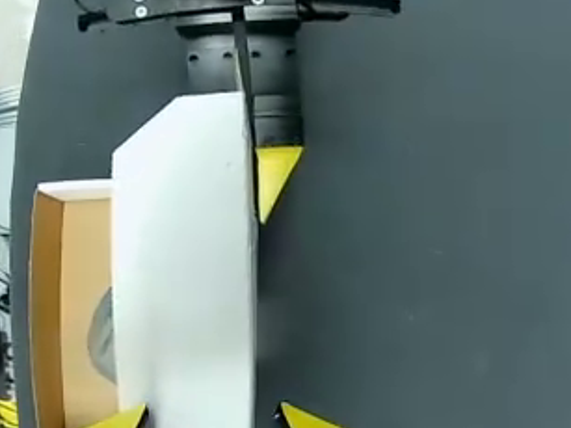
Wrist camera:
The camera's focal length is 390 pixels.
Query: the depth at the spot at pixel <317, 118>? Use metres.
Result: 0.291 metres
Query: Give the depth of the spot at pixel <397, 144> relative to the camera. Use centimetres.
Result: 29.5 centimetres
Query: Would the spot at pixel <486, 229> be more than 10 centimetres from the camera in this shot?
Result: Yes
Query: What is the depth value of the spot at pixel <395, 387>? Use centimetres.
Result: 26.8 centimetres
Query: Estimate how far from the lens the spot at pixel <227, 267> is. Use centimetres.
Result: 10.6 centimetres
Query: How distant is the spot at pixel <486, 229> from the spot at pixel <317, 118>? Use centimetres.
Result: 16.3 centimetres
